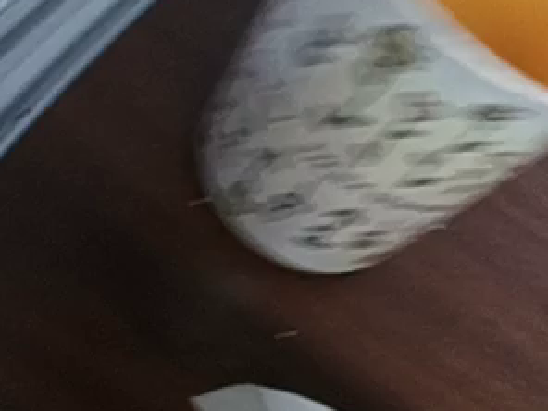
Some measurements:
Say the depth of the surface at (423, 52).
0.123 meters

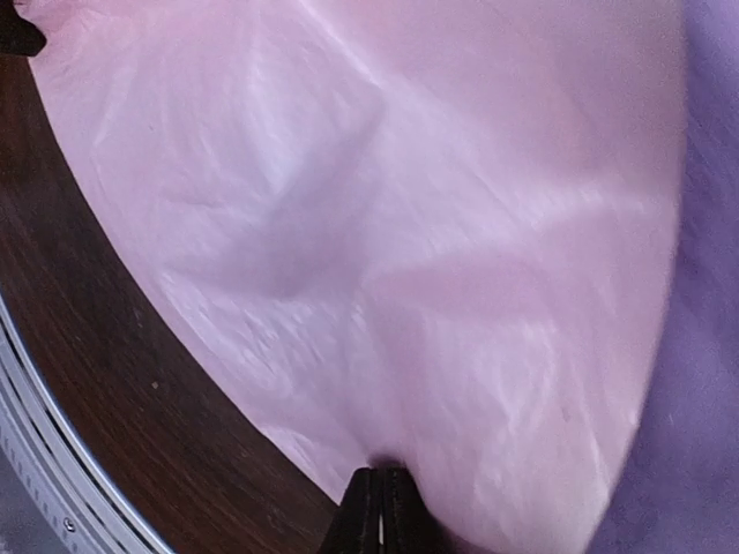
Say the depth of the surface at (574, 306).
0.083 meters

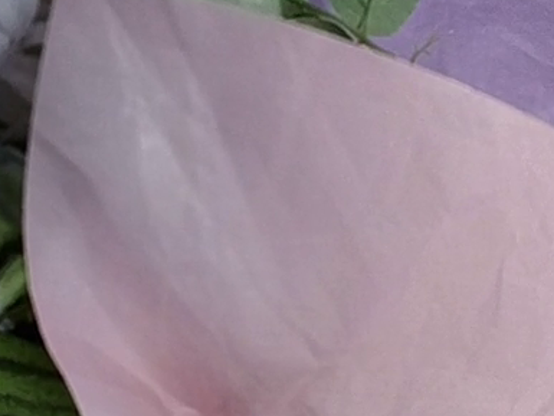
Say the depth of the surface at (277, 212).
0.078 meters

